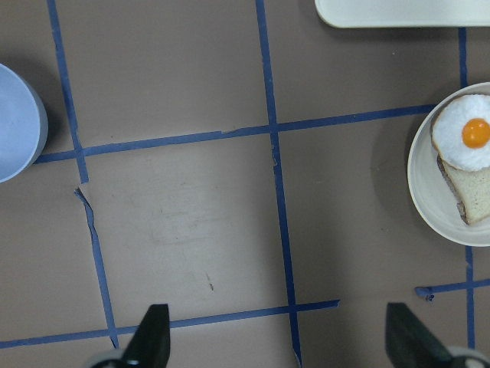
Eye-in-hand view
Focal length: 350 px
Which horizontal direction must the bread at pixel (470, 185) itself travel to be centred in the picture?
left
Given a maximum fingertip travel of 20 cm, is the fried egg out of reach of the gripper? True or false?
true
Quick one: in the image, is the fried egg down or up from the bread?
up
